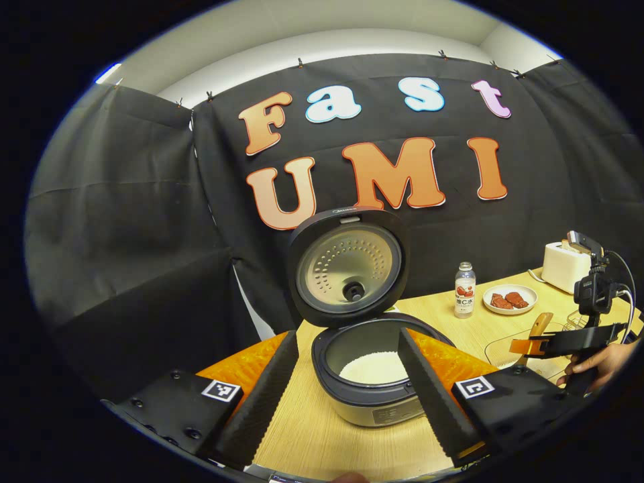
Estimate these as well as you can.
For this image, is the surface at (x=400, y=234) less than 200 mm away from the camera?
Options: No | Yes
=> No
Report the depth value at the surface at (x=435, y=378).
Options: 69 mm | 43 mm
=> 69 mm
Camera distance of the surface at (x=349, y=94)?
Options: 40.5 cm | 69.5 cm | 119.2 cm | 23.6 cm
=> 69.5 cm
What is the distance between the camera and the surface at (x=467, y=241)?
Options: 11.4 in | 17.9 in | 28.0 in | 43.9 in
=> 28.0 in
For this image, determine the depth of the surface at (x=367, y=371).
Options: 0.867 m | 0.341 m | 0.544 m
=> 0.341 m
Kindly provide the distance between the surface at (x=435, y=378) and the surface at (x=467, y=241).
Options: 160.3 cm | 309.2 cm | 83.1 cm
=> 83.1 cm
